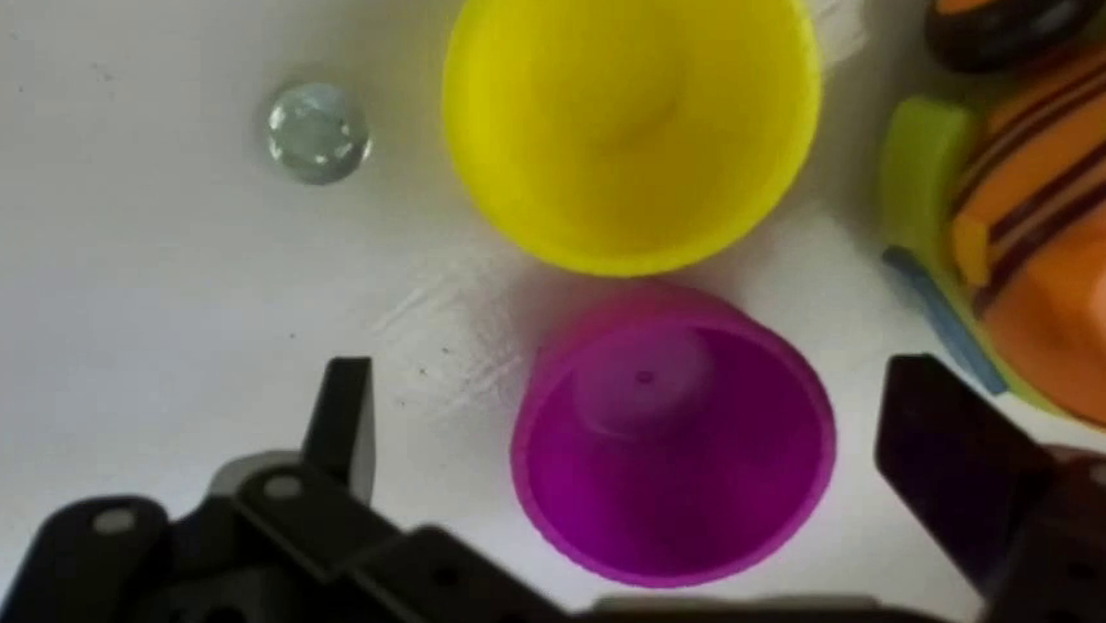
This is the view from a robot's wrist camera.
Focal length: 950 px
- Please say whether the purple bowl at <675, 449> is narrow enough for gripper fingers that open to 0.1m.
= yes
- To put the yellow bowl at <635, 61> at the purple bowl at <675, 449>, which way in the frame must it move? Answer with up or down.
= down
